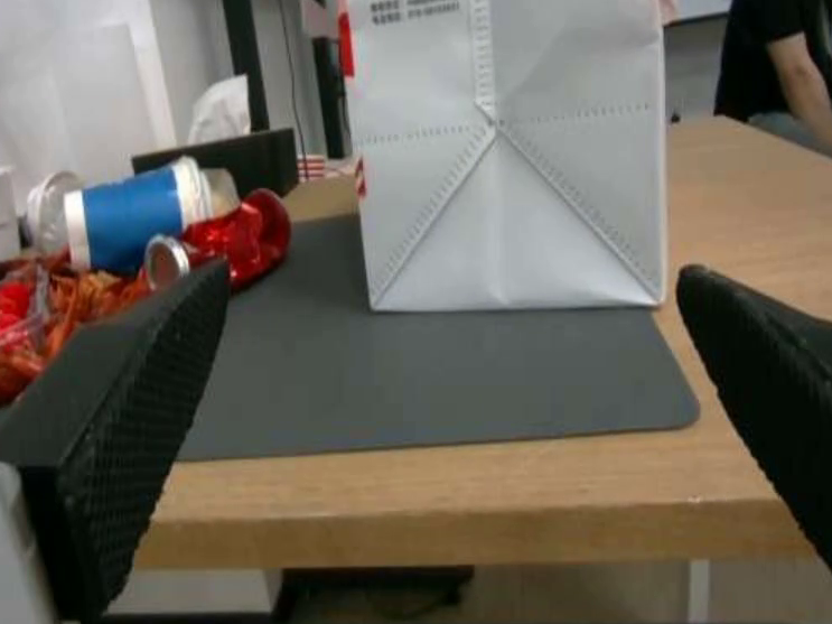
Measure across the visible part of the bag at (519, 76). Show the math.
Actual size ≈ 18.7 cm
Opposite edges: (346, 80), (663, 73)
Apparent size = sqrt((663 - 346)^2 + (80 - 73)^2) = 317 px
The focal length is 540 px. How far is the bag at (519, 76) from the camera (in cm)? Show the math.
Depth = focal length * actual size / apparent size = 540 * 18.7 / 317 = 31.9 cm
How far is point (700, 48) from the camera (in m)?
2.622
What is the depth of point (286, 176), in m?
0.797
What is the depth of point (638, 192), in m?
0.307
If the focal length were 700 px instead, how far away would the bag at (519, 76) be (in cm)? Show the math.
Depth = focal length * actual size / apparent size = 700 * 18.7 / 317 = 41.3 cm
